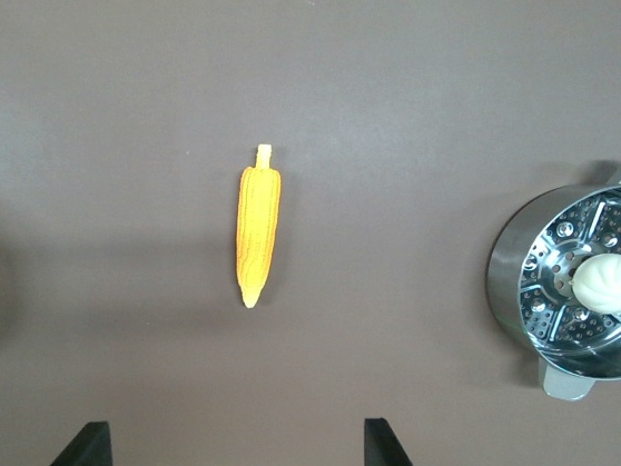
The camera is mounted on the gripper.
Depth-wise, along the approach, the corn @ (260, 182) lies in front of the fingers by 378mm.
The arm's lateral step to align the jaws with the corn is 6mm right.
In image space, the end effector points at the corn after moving up.
